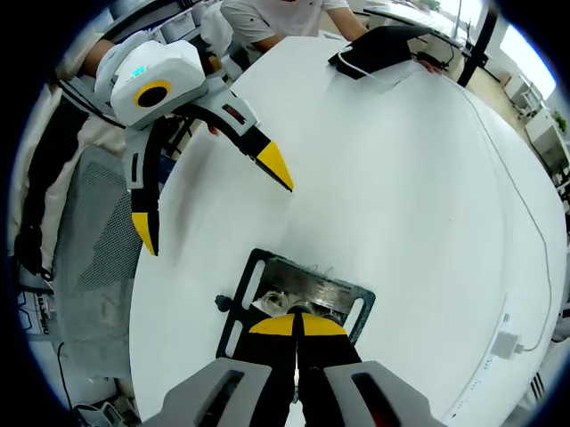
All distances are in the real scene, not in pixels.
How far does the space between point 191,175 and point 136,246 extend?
16.5 cm

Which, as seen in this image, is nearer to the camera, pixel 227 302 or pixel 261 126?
pixel 227 302

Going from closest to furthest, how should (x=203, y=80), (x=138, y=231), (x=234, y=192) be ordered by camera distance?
(x=203, y=80) < (x=138, y=231) < (x=234, y=192)

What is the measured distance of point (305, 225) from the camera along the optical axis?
199 millimetres

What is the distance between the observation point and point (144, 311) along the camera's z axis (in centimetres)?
20.1

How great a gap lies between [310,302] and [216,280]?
117 millimetres

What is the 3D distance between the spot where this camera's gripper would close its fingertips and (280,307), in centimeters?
2.0

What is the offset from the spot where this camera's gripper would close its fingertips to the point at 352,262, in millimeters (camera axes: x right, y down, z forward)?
(55, -24, 59)

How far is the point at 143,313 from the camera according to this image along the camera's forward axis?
201 millimetres

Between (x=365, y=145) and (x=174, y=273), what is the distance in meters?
0.30

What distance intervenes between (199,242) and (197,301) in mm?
73

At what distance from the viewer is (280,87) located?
25.1 cm

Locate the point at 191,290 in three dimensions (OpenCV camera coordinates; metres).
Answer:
(-0.126, 0.080, 0.199)

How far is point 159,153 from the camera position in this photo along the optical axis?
5.69 inches

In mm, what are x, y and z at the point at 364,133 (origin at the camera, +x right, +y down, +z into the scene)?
(91, -120, 214)

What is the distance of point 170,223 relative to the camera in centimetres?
22.2

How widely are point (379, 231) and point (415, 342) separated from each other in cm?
14.2

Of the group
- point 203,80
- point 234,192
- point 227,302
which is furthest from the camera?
point 234,192

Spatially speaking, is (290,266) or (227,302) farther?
(227,302)

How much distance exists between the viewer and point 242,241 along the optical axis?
0.20 metres

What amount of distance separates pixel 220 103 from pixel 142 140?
7.9 cm

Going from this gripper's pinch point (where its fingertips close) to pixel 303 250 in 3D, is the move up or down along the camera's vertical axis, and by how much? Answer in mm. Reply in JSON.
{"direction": "up", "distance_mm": 36}

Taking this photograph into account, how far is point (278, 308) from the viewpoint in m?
0.14

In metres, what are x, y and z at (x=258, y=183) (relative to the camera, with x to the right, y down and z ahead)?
(-0.042, -0.049, 0.215)

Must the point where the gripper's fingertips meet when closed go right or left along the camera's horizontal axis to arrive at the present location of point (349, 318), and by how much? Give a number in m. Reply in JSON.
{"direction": "right", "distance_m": 0.052}

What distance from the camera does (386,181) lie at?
197 mm

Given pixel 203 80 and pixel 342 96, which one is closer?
pixel 203 80
